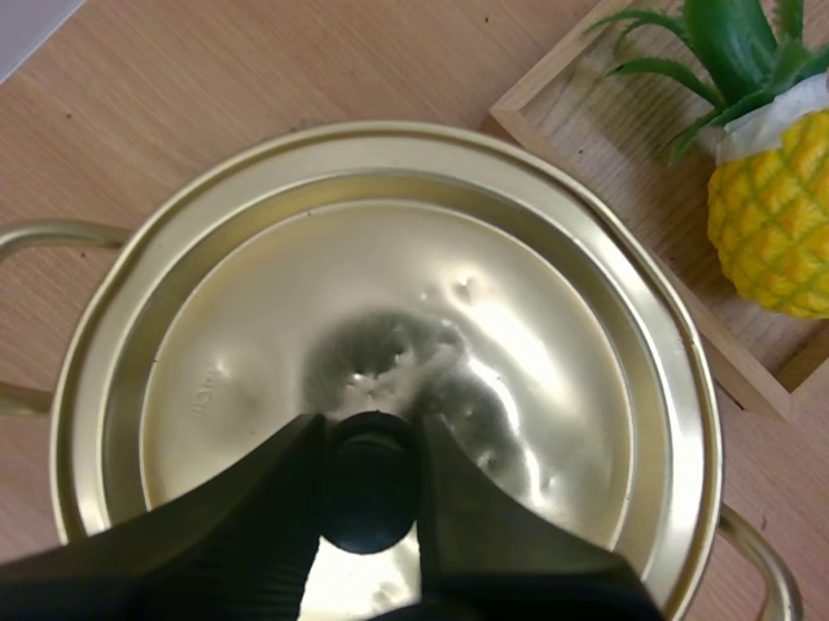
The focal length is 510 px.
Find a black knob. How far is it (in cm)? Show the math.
Location: (369, 487)
Edges: (370, 412), (370, 553)
Span in pixels = 553 - 412 = 141 px
Real span ≈ 3.2 cm
Distance from the camera = focal length · real span / span in pixels = 510 · 3.2 / 141 = 11.6 cm
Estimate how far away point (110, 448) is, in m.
0.13
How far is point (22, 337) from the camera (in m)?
0.20
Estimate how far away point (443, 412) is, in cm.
13.5
